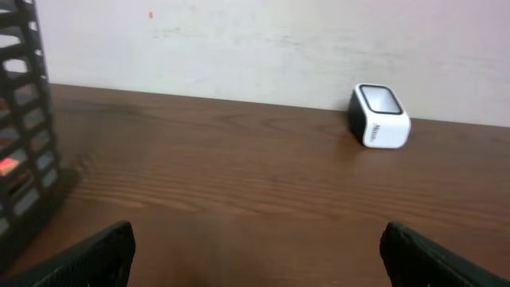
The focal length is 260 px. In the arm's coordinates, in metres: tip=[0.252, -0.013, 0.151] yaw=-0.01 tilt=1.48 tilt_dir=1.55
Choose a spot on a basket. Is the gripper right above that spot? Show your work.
Basket: pixel (19, 119)
Where the gripper would land: below the picture
Offset right in the picture ≈ -0.189 m
Offset up in the picture ≈ 0.124 m
Picture right, in the arm's axes = (cos(yaw), sin(yaw)) = (cos(-0.01), sin(-0.01)) = (1.000, -0.010)
Picture up, in the arm's axes = (-sin(yaw), cos(yaw)) = (0.010, 1.000)
Move = offset right × picture right + offset up × picture up = -0.189 × (1.000, -0.010) + 0.124 × (0.010, 1.000) = (-0.188, 0.126) m
Goal = tip + move = (0.252, -0.013) + (-0.188, 0.126) = (0.064, 0.113) m
Distance to move = √((-0.188)² + 0.126²) = 0.226 m
Lined up (within 0.02 m)? 0.226 ≥ 0.02, so no
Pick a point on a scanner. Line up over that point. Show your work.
Scanner: pixel (379, 117)
Where the gripper would land: below the picture
Offset right in the picture ≈ 0.235 m
Offset up in the picture ≈ 0.356 m
Picture right, in the arm's axes = (cos(yaw), sin(yaw)) = (cos(-0.01), sin(-0.01)) = (1.000, -0.010)
Picture up, in the arm's axes = (-sin(yaw), cos(yaw)) = (0.010, 1.000)
Move = offset right × picture right + offset up × picture up = 0.235 × (1.000, -0.010) + 0.356 × (0.010, 1.000) = (0.239, 0.354) m
Goal = tip + move = (0.252, -0.013) + (0.239, 0.354) = (0.491, 0.341) m
Distance to move = √(0.239² + 0.354²) = 0.427 m
Lined up already (within 0.02 m)? 0.427 ≥ 0.02, so no
